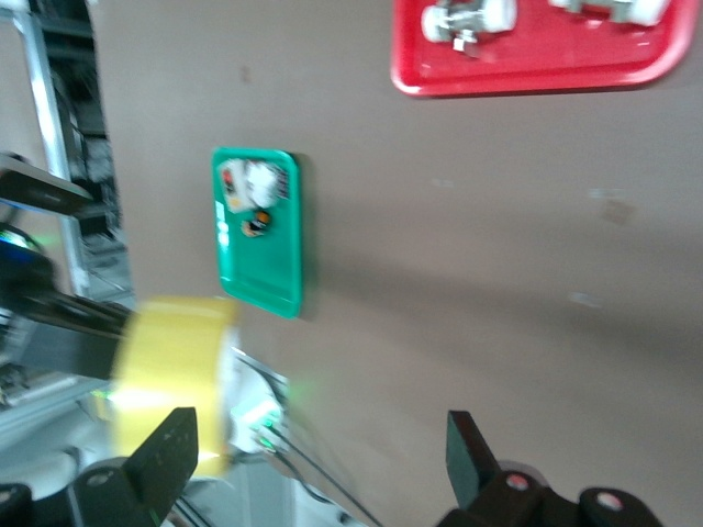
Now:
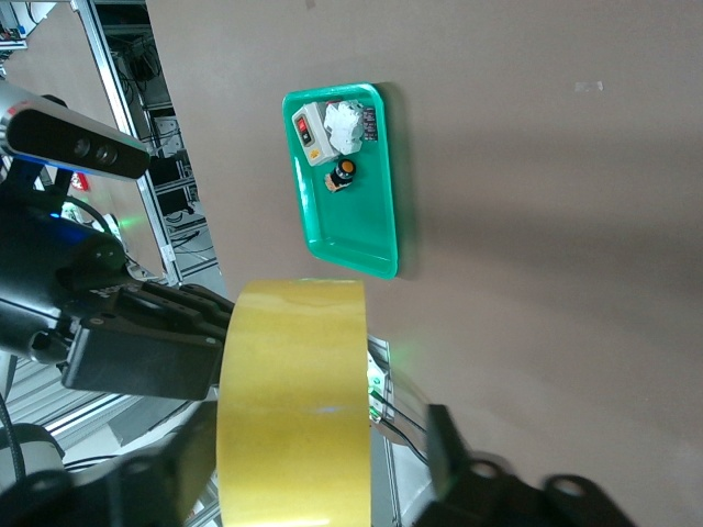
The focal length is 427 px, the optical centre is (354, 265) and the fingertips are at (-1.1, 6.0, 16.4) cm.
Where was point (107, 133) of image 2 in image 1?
[56, 183]
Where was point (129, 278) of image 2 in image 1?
[60, 292]
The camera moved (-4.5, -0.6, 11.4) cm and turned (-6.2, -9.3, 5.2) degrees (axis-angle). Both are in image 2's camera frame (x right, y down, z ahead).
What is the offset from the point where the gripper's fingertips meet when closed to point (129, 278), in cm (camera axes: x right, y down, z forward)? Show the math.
In image 1: (60, 292)
Lens distortion: small, but the parallax is too slight for a reliable depth
Depth ~ 24.1 cm
Right of the camera = (x - centre x) * depth / focal length = (129 - 354) * 24.1 / 427 = -12.7 cm
Down from the camera = (y - centre y) * depth / focal length = (278 - 265) * 24.1 / 427 = 0.7 cm
From the fingertips = (right, down, depth) - fingertips = (-12.7, 0.7, 24.1) - (-1.1, 6.0, 16.4) = (-11.6, -5.3, 7.7) cm
Between the fingers? no
